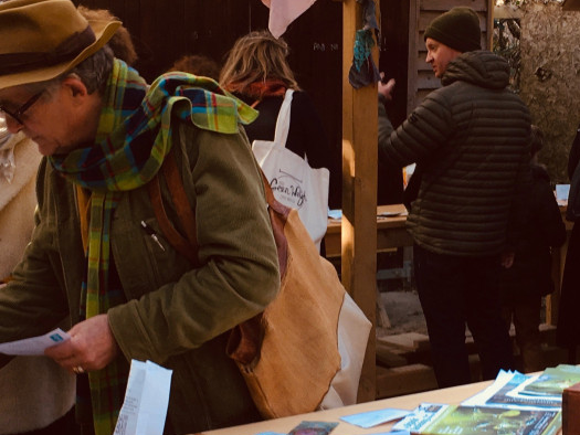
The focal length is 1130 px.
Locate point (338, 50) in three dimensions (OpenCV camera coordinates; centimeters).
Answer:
(36, -124, 836)

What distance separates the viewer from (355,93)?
474cm

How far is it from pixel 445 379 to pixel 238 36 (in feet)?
11.8

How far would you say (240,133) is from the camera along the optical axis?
7.48 ft

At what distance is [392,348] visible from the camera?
5931mm

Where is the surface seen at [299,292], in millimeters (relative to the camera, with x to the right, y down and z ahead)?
(21, 160, 2437)

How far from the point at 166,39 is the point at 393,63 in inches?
75.2

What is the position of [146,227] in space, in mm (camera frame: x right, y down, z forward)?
(-288, 21, 2271)

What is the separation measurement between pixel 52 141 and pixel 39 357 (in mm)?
885

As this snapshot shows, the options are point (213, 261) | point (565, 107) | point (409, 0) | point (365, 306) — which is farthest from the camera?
point (565, 107)

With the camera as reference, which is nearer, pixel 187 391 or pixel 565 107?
pixel 187 391

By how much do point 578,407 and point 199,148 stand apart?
0.89 m

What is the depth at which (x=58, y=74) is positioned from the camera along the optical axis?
2.10m

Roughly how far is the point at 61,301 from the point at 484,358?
9.32ft

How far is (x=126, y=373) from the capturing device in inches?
93.9

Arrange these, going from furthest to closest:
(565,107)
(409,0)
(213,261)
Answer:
(565,107) > (409,0) > (213,261)

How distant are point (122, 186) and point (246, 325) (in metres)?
0.38

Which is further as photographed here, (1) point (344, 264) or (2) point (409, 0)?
(2) point (409, 0)

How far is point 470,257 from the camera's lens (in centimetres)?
483

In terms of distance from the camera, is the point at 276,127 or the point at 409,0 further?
the point at 409,0

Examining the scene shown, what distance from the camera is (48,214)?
2509 millimetres

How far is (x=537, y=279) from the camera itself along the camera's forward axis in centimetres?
541

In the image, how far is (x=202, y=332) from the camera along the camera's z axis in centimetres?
217
